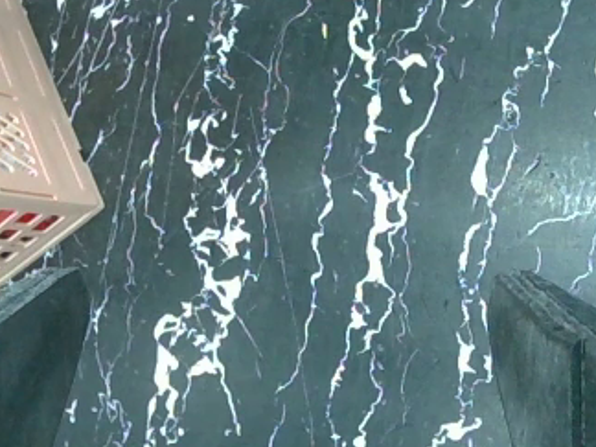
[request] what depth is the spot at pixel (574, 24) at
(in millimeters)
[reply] It's roughly 376 millimeters from the lens.
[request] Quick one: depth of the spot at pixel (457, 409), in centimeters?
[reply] 39.0 centimeters.
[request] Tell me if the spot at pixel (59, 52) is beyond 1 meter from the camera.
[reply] no
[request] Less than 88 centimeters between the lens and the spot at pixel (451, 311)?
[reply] yes
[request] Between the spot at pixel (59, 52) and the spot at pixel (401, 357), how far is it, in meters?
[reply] Just about 0.339 meters.
